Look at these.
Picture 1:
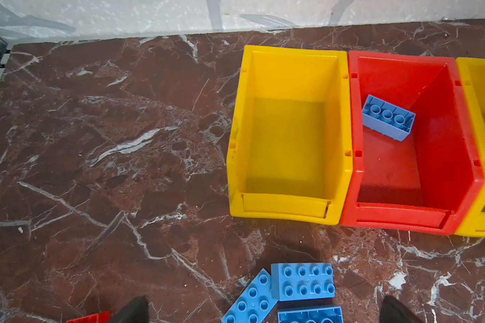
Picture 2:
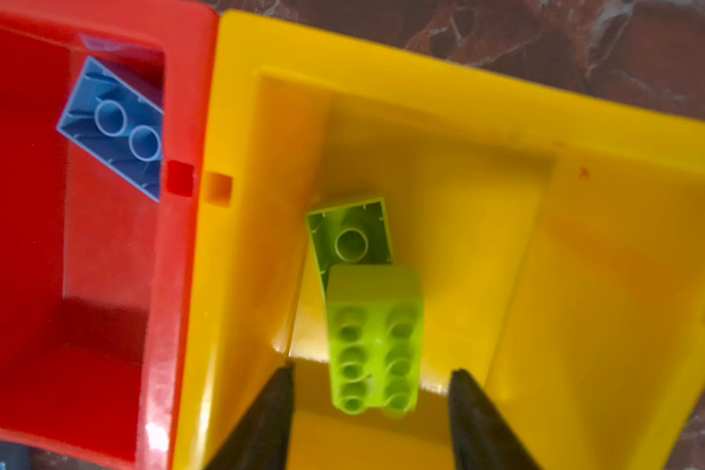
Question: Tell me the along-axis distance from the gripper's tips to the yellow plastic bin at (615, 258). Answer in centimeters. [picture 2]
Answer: roughly 1.4 cm

